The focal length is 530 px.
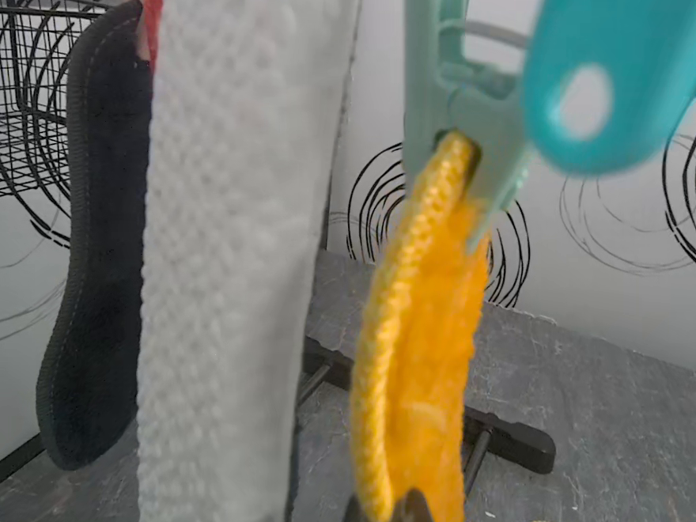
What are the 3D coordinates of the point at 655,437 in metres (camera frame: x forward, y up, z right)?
(0.575, -0.180, 0.338)

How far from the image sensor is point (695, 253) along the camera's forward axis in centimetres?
67.9

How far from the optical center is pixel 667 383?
25.63 inches

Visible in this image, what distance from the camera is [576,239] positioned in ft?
2.46

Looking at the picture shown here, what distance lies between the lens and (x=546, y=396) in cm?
62.1

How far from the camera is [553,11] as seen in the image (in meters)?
0.06

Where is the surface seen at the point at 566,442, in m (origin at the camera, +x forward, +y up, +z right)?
(0.562, -0.178, 0.233)

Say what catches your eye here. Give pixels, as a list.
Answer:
- fuzzy orange foot-shaped insole (418, 347)

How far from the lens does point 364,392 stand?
82 millimetres

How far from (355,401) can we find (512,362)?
0.63 m

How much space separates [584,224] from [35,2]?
68.5cm

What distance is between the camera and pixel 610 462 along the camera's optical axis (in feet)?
1.78

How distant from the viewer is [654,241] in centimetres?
69.9

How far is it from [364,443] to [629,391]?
2.170 feet
